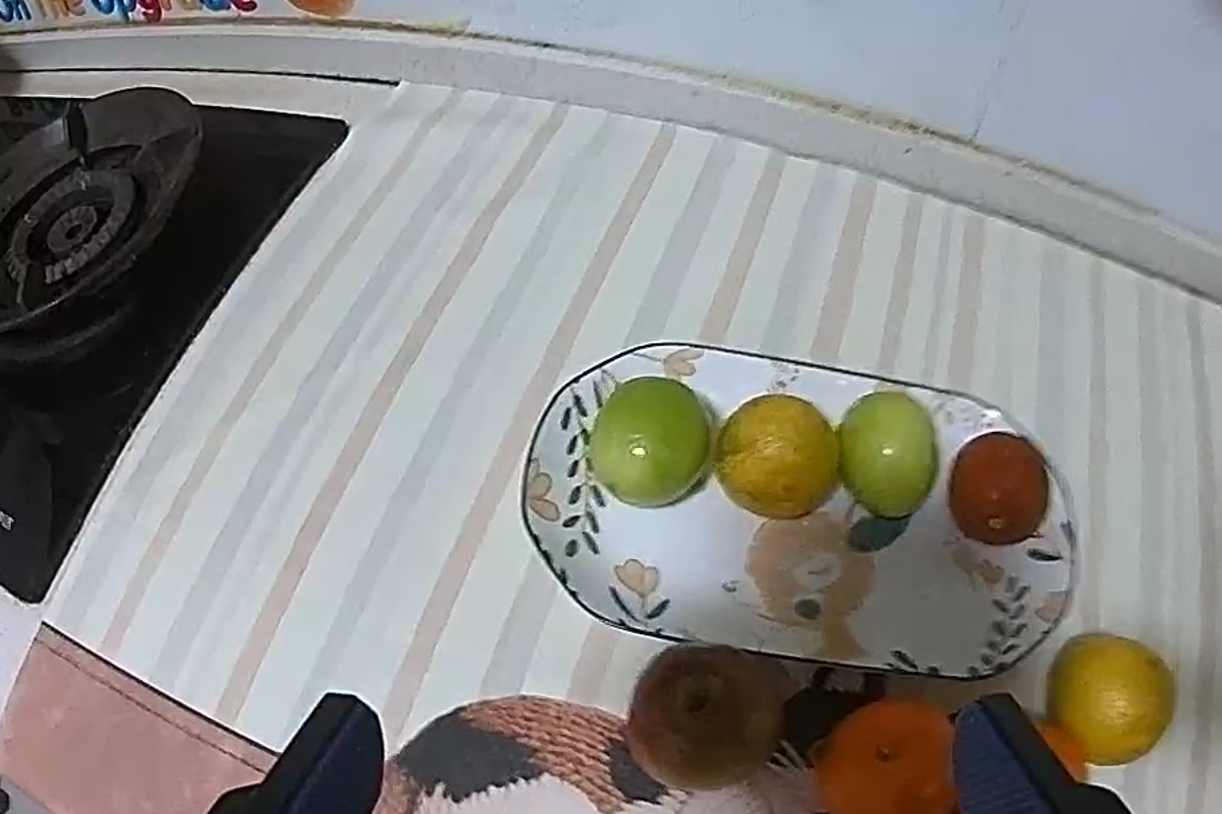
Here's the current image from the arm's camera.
Question: Panning which way, right or left, would be a mistake if you want the yellow lemon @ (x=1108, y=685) centred in the shot?
(1) left
(2) right
Answer: 1

Question: Sweeping a sheet leftward across the whole view, which ends up covered first: the green apple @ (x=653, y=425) or the yellow lemon?
(1) the yellow lemon
(2) the green apple
Answer: 1

Question: Could a hand that only just wraps around the yellow lemon manage to wrap around the plate @ (x=840, y=582)?
(1) yes
(2) no
Answer: 2

Question: If each had a box made to fit it snugly and you swapped their boxes, which would rattle around loosely, the plate @ (x=840, y=582) or the yellow lemon?
(1) the plate
(2) the yellow lemon
Answer: 2

